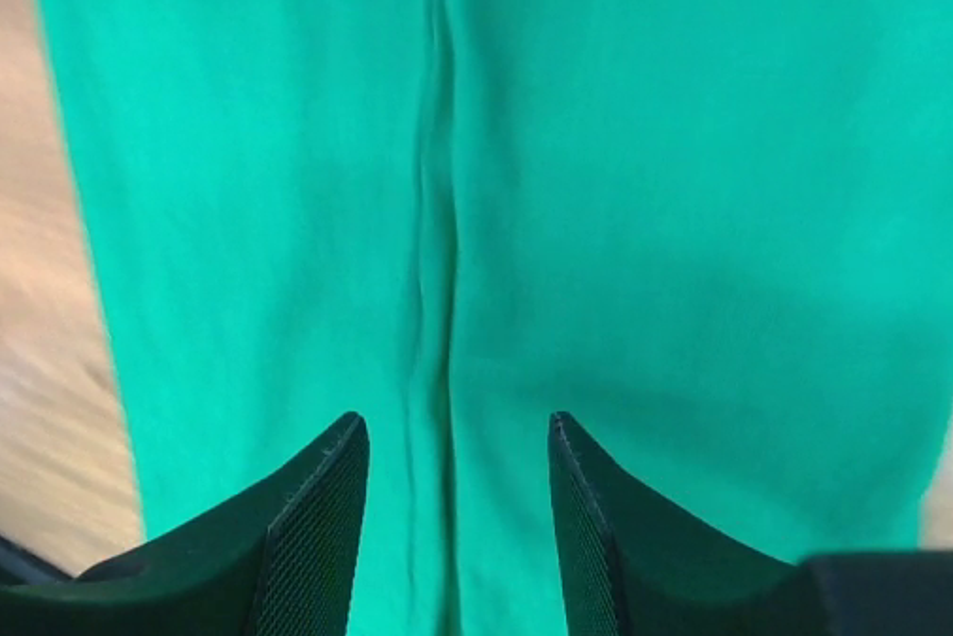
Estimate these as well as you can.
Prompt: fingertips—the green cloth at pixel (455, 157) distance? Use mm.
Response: 60 millimetres from the fingertips.

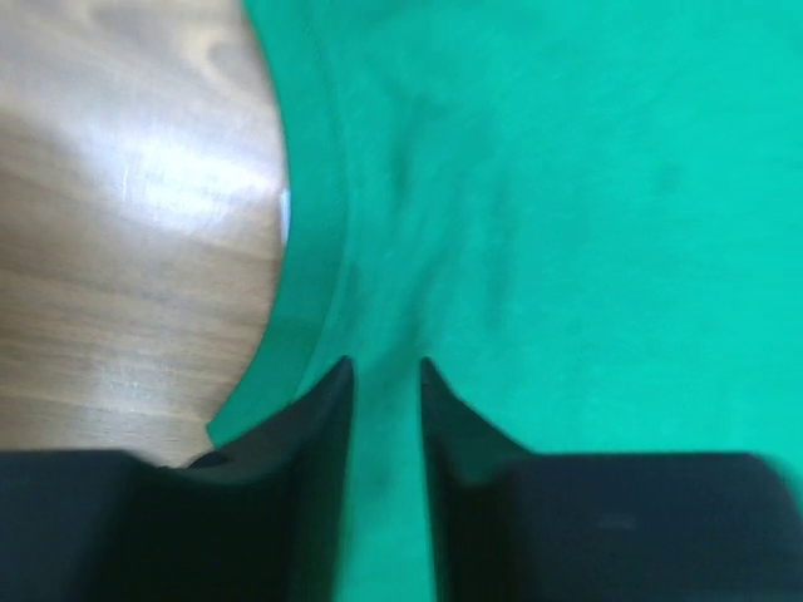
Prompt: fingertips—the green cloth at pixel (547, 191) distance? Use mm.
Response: 116 millimetres from the fingertips.

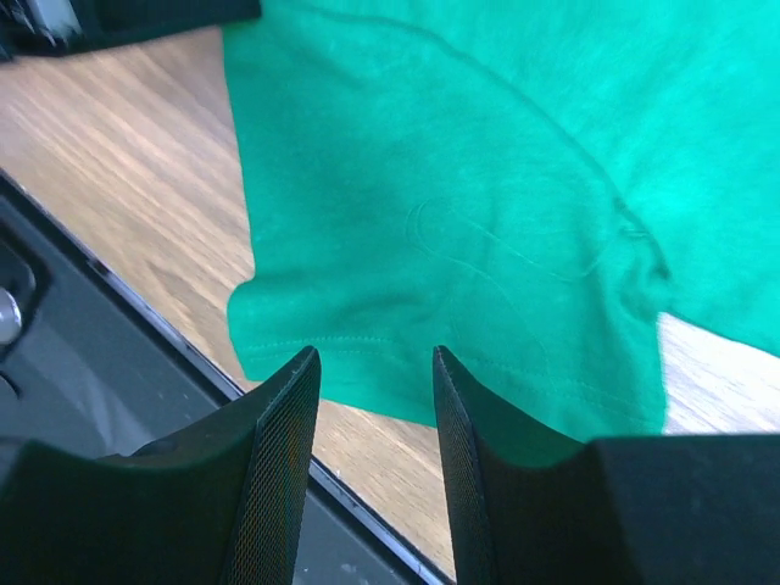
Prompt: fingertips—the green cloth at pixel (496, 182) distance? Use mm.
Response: 78 millimetres from the fingertips.

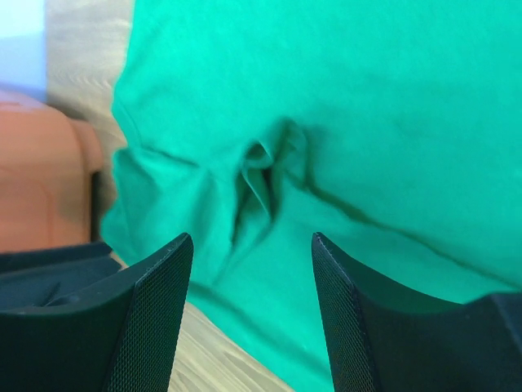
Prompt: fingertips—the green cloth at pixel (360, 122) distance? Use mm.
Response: 90 millimetres from the fingertips.

